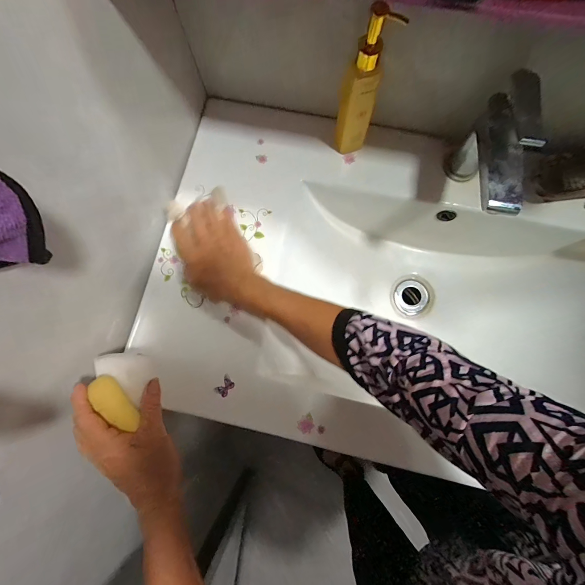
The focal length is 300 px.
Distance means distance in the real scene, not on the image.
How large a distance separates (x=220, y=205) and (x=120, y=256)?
0.478 feet

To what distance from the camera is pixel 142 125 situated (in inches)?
13.89

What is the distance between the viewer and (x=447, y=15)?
34.1cm

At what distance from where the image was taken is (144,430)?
0.989 feet

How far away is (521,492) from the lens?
0.167 m

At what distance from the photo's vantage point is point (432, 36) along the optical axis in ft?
1.187

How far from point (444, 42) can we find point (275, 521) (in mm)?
1384

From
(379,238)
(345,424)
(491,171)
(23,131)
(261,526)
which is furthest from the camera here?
(261,526)

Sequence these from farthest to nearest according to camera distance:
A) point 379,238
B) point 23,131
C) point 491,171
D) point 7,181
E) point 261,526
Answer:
point 261,526, point 379,238, point 491,171, point 23,131, point 7,181

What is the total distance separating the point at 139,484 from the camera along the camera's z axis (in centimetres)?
28.4

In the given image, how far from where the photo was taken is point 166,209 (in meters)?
0.426

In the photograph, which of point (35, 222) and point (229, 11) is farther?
point (229, 11)

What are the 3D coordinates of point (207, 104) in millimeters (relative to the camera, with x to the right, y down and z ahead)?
(-132, -293, 463)

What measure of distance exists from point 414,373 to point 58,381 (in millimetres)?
353

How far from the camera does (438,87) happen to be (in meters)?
0.381

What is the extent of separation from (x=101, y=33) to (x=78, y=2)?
0.030m

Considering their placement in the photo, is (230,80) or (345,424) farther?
(230,80)

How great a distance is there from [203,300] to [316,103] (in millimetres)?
327

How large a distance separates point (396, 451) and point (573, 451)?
0.238m

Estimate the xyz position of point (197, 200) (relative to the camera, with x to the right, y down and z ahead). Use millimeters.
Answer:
(-138, -134, 435)

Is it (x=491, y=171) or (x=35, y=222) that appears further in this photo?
(x=491, y=171)

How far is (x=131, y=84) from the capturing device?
1.048 feet

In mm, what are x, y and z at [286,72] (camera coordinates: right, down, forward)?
(-9, -314, 426)
